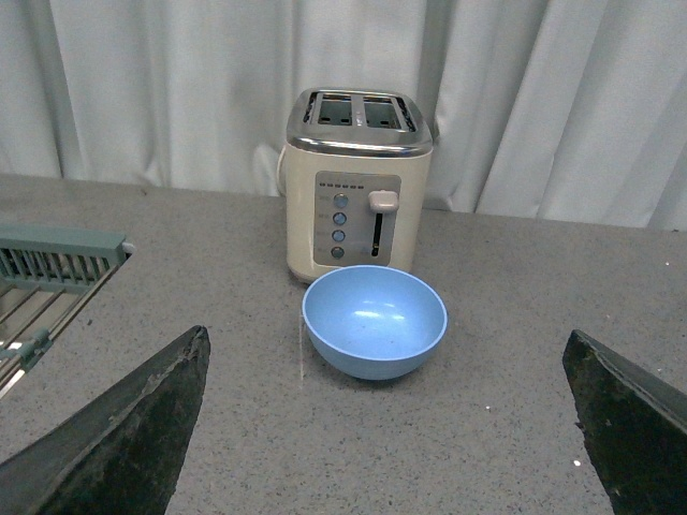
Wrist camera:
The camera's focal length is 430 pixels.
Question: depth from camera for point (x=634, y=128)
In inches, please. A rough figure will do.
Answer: ~24 in

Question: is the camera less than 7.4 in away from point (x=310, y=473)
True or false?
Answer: false

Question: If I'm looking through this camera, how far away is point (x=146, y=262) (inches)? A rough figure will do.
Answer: ~22 in

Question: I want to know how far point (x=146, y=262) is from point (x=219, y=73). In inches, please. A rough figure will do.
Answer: ~11 in

